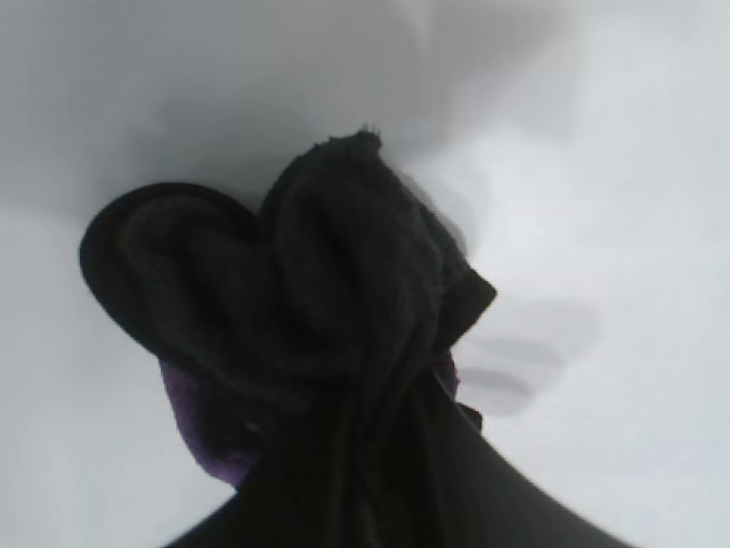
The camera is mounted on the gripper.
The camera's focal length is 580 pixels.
please estimate depth for pixel (449, 440)
(a) 146 millimetres
(b) 45 millimetres
(c) 81 millimetres
(c) 81 millimetres
Checking: how far is pixel (358, 18) from my camera right now?
(a) 128 millimetres
(b) 270 millimetres
(a) 128 millimetres
How far does pixel (528, 80) lie from the point of view of this shot?
(a) 413 millimetres
(b) 241 millimetres
(c) 82 millimetres
(d) 140 millimetres
(d) 140 millimetres
Which of these is closer to the viewer: pixel (51, 281) or pixel (114, 432)?
(a) pixel (114, 432)
(b) pixel (51, 281)
(b) pixel (51, 281)
Please report the distance between the lens and pixel (67, 120).
(a) 132 millimetres
(b) 249 millimetres
(a) 132 millimetres
Estimate the distance between the camera and pixel (566, 228).
(a) 47 millimetres
(b) 162 millimetres
(c) 107 millimetres
(d) 71 millimetres
(b) 162 millimetres
